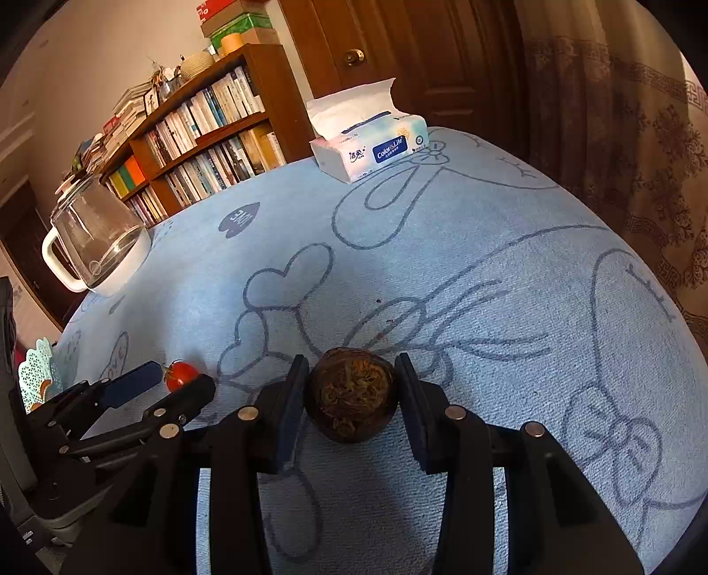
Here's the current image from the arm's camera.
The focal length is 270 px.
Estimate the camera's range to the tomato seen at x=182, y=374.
Close to 0.140 meters.

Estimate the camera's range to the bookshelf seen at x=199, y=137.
Close to 0.885 meters.

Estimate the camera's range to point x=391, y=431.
Close to 0.111 meters.

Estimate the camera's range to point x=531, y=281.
Close to 0.141 meters.

